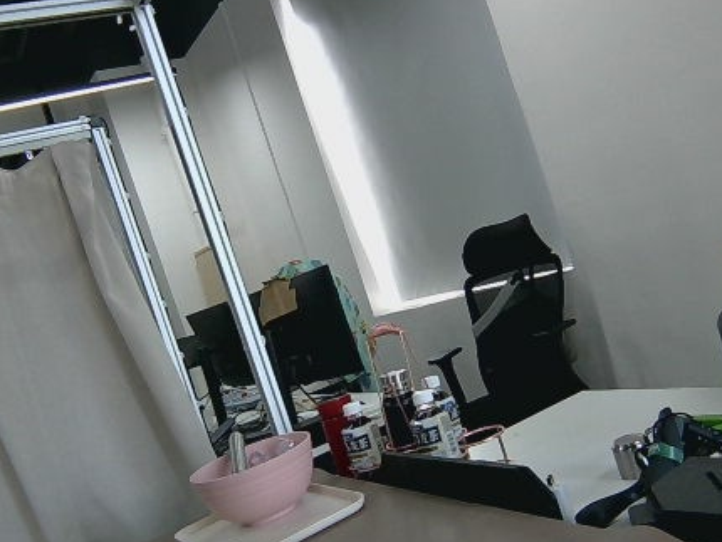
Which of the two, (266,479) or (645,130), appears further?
(645,130)

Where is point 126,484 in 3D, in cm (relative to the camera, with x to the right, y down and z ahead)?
(-56.0, 51.0, 183.9)

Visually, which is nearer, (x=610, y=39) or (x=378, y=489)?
(x=378, y=489)

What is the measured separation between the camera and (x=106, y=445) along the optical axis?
6.047ft

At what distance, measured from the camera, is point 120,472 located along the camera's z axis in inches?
72.47

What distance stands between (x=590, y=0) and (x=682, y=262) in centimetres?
101.4

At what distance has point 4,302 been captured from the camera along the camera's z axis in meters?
1.828

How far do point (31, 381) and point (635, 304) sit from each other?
2209 mm

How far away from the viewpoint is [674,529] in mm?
693

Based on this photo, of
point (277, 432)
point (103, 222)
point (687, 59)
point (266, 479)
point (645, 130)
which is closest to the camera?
point (266, 479)

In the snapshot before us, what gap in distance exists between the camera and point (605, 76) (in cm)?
289.9

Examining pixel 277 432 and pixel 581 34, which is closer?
pixel 277 432

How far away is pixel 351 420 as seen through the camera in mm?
1283

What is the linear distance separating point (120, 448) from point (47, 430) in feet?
0.558

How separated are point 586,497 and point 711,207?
185.0 centimetres

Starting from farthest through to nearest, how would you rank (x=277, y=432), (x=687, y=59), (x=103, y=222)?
(x=687, y=59)
(x=103, y=222)
(x=277, y=432)

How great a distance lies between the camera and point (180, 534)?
1.228 m

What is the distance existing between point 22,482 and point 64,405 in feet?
0.634

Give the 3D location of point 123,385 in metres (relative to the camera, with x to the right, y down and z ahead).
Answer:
(-0.583, 0.281, 1.899)

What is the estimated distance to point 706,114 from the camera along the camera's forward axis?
8.500 ft

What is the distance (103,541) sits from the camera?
5.872 feet

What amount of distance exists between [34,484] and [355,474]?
88.9 centimetres

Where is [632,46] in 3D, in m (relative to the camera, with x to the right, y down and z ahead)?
(0.956, -0.793, 2.769)
